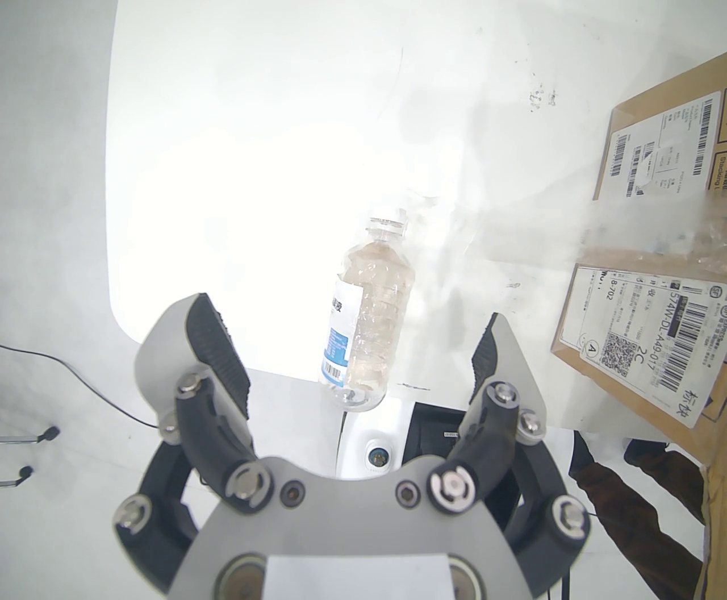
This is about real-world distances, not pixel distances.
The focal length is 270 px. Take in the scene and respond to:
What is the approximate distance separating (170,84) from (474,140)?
0.953 ft

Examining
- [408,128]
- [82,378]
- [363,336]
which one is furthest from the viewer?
[82,378]

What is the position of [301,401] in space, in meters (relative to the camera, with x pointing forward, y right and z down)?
(1.008, -0.190, 0.375)

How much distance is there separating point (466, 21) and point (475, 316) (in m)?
0.261

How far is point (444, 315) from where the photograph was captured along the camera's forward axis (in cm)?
27.6

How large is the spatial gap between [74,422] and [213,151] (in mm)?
1554

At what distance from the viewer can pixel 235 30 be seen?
0.747ft

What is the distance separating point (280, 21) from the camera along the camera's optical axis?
22.3 cm

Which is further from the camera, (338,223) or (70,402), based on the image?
(70,402)

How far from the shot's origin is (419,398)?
30.1 cm

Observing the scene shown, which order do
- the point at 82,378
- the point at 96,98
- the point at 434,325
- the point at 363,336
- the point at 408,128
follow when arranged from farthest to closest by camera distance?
1. the point at 82,378
2. the point at 96,98
3. the point at 434,325
4. the point at 408,128
5. the point at 363,336

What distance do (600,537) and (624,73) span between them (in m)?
1.635

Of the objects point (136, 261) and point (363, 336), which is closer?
point (363, 336)

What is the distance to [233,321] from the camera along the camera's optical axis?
0.979ft

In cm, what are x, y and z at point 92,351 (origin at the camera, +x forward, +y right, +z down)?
(102.7, -104.0, 20.0)

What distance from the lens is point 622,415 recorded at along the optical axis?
0.286m

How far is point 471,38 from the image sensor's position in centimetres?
21.5

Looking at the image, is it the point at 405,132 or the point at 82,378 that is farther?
the point at 82,378

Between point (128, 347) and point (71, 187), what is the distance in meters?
0.610

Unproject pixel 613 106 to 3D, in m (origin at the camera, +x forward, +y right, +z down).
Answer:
(0.216, 0.231, -0.173)

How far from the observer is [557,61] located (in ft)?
0.698

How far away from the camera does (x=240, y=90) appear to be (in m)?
0.240

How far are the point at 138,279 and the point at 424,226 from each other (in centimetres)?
31.5
